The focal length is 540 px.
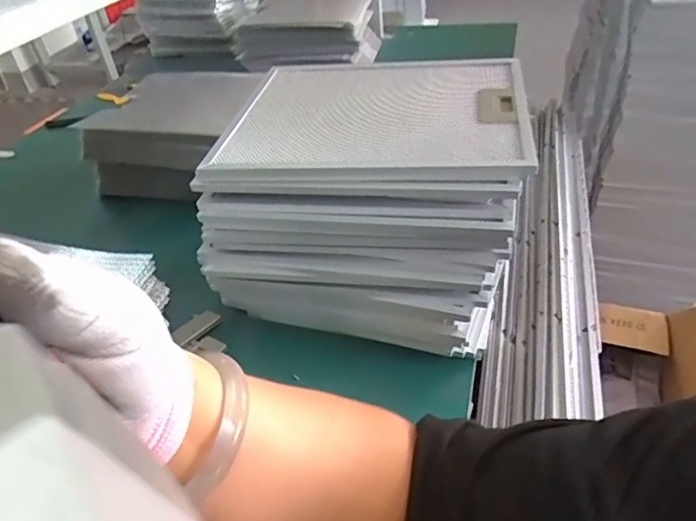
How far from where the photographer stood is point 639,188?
1.389 meters

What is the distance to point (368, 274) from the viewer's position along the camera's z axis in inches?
23.64

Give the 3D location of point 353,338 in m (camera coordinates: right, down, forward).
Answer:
(0.007, 0.104, 0.709)

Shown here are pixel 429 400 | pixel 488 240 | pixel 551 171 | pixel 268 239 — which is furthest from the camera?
pixel 551 171

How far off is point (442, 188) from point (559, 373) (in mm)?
522

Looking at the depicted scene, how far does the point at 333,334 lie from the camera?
0.732 metres

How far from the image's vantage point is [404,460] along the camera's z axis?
31.0 centimetres

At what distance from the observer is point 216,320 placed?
766 mm

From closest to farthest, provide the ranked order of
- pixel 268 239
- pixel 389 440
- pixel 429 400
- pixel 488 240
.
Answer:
pixel 389 440, pixel 488 240, pixel 268 239, pixel 429 400

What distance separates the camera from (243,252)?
626 mm

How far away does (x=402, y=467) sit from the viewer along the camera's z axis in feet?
1.008

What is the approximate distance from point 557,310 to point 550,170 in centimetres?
49.3

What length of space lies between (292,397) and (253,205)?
31.3cm

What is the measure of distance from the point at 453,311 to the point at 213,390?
15.55 inches

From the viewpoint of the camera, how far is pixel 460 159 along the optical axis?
50.5cm

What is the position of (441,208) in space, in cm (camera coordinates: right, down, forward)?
(9.1, -5.1, 52.6)

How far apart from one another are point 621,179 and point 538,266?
526mm

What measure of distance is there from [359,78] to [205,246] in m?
0.295

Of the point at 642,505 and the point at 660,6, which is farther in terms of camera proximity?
the point at 660,6

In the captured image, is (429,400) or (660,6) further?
(660,6)

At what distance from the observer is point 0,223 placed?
105.7cm

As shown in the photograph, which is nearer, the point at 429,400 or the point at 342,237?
the point at 342,237

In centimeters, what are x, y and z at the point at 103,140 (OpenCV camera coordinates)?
(-43.1, -21.2, 94.2)
